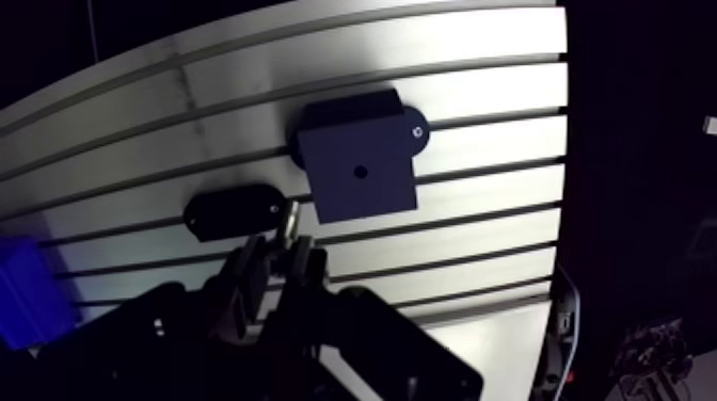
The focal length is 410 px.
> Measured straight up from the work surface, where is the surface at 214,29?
The surface at 214,29 is 0.0 centimeters above the work surface.
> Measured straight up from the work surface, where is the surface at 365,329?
Measured up from the work surface, the surface at 365,329 is at 24.5 centimeters.
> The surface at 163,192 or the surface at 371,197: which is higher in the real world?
The one that's higher is the surface at 371,197.
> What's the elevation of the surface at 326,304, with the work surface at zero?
Relative to the work surface, the height of the surface at 326,304 is 23.4 centimeters.
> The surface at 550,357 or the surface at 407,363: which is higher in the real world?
The one that's higher is the surface at 407,363.
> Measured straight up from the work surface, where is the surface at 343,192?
The surface at 343,192 is 7.1 centimeters above the work surface.
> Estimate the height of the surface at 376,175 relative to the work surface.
The surface at 376,175 is 7.0 centimeters above the work surface.
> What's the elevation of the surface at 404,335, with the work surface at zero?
Measured up from the work surface, the surface at 404,335 is at 25.3 centimeters.
